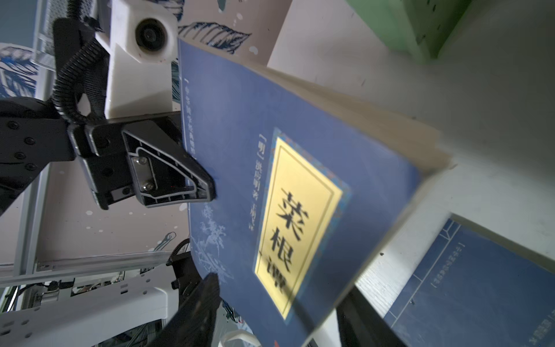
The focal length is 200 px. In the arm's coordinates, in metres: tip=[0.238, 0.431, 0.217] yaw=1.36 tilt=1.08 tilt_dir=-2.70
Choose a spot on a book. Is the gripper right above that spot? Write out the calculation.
Book: at (321, 166)
Going straight down, the gripper lands at: (285, 279)
Error right in the picture ≈ 0.041 m
Error up in the picture ≈ 0.042 m
Picture right, in the arm's axes = (cos(yaw), sin(yaw)) = (cos(1.36), sin(1.36)) = (0.209, 0.978)
Picture up, in the arm's axes = (-sin(yaw), cos(yaw)) = (-0.978, 0.209)
Move = error right · picture right + error up · picture up = 0.041 · (0.209, 0.978) + 0.042 · (-0.978, 0.209) = (-0.033, 0.049) m
Target = tip + move = (0.238, 0.431) + (-0.033, 0.049) = (0.205, 0.480) m
Length of the move = √((-0.033)² + 0.049²) = 0.059 m
Lined up (within 0.02 m)? 0.059 ≥ 0.02, so no
